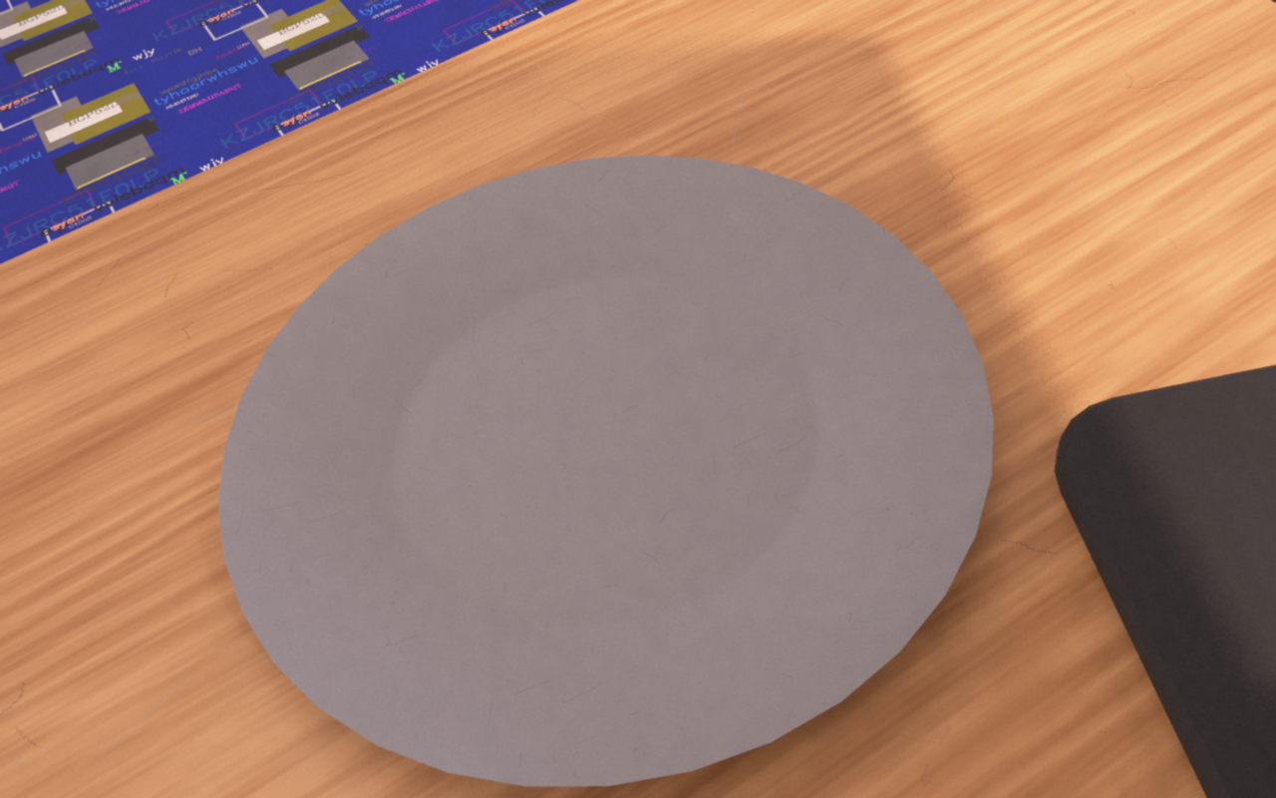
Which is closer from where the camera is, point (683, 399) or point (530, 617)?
point (530, 617)

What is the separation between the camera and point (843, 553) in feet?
1.063

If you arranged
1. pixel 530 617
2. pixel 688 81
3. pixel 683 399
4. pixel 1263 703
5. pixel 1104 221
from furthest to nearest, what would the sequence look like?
1. pixel 688 81
2. pixel 1104 221
3. pixel 683 399
4. pixel 530 617
5. pixel 1263 703

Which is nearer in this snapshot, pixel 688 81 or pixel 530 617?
pixel 530 617

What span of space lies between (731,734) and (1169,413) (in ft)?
0.541

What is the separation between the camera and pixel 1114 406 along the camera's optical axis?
345 mm

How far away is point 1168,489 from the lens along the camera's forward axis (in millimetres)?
325

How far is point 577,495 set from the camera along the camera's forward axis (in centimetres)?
35.5

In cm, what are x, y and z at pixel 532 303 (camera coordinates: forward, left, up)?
(40.8, 3.7, 3.4)

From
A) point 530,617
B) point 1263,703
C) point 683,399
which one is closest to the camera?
point 1263,703

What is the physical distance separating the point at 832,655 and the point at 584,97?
279 millimetres

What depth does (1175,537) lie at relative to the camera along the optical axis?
316mm

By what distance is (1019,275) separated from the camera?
395mm

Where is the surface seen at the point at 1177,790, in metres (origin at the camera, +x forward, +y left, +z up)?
(0.284, -0.134, -0.097)

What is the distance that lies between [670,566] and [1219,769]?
149 millimetres

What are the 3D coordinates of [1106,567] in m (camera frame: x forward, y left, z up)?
(0.315, -0.128, -0.046)

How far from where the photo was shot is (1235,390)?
1.126 feet

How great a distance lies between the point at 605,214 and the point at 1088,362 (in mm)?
174

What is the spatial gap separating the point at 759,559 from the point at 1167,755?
116 millimetres

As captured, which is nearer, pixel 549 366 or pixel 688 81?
pixel 549 366

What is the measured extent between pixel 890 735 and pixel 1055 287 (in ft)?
0.563

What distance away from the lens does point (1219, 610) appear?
30.1 cm

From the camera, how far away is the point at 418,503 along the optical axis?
36.0 cm
